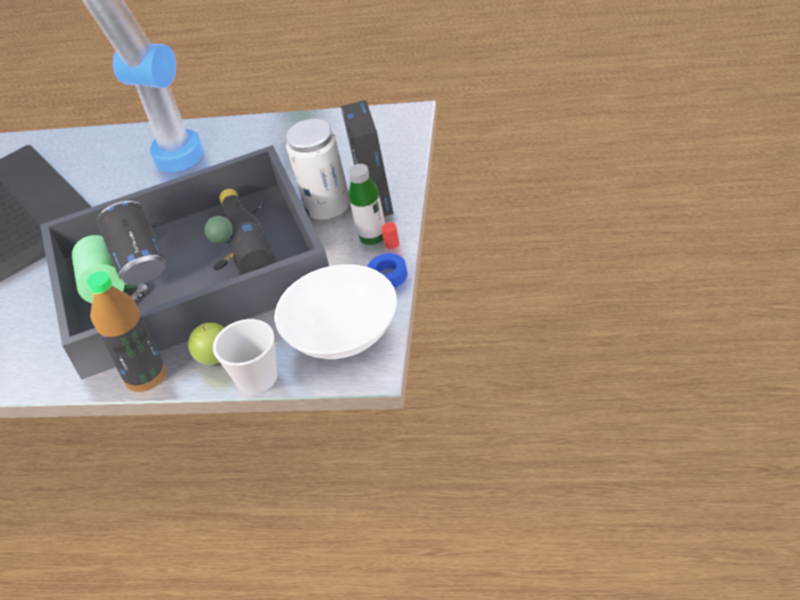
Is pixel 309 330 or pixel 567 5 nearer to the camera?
pixel 309 330

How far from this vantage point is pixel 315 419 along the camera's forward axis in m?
2.241

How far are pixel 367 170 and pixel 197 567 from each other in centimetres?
90.2

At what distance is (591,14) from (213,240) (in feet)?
6.421

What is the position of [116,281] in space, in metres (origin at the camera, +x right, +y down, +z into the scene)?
(-0.434, -0.028, 1.611)

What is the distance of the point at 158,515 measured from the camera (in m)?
2.126

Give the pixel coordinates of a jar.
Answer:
(318, 169)

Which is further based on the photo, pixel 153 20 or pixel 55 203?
pixel 153 20

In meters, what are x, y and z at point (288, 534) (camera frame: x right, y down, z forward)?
(-0.217, 0.456, 2.047)

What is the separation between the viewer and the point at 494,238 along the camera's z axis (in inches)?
100.66

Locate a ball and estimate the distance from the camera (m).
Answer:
[218,229], 1.618 m

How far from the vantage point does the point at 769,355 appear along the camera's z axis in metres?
2.177

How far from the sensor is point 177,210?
1.771 metres

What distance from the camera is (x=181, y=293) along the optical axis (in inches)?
64.91

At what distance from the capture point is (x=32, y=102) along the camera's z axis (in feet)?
10.941

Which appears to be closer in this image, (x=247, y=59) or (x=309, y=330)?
(x=309, y=330)

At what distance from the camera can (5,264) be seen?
175.3cm

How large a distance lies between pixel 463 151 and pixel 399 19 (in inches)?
29.43

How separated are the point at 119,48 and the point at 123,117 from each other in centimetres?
153.9
